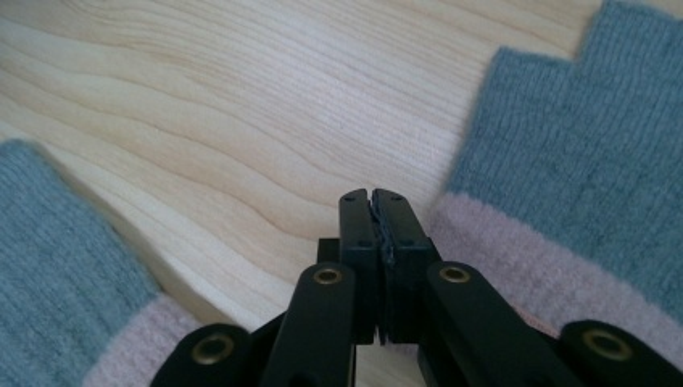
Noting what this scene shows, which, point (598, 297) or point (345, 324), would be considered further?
point (598, 297)

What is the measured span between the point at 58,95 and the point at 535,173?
20.4 centimetres

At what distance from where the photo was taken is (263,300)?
124mm

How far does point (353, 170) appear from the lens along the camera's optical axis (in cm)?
13.3

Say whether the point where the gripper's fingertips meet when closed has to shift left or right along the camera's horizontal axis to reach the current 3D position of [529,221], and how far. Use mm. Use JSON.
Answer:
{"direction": "right", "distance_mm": 57}

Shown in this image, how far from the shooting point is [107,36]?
0.164 metres

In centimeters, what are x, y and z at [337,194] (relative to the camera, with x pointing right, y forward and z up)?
(-0.1, 13.2, 0.0)

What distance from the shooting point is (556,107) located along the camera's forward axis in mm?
131

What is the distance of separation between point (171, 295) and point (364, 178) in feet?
0.274

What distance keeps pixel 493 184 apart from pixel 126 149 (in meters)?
0.148

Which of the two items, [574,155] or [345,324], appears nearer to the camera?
[345,324]

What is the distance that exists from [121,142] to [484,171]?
147mm

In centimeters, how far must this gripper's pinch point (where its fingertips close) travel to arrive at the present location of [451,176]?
3.8

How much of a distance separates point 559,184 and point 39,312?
19.3 centimetres

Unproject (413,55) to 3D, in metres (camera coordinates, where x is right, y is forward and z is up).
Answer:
(0.030, 0.143, 0.056)

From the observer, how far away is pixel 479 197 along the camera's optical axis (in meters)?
0.126

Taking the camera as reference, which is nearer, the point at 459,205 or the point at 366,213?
the point at 366,213

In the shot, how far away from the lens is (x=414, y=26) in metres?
0.147

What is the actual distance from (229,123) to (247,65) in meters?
0.028

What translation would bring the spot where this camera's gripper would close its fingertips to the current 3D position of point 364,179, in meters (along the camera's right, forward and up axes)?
(0.000, 0.020, 0.012)

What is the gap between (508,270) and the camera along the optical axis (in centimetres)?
11.9

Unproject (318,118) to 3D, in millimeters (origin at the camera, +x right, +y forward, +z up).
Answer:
(-9, 141, 30)

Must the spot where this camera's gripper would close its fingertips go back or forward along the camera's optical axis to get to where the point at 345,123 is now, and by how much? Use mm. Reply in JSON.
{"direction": "forward", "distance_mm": 26}

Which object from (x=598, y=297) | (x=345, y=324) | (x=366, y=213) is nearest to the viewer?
(x=345, y=324)

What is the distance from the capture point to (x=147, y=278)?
0.416ft

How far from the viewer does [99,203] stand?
0.141 metres

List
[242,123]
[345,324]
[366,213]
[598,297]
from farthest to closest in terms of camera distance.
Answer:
1. [242,123]
2. [598,297]
3. [366,213]
4. [345,324]
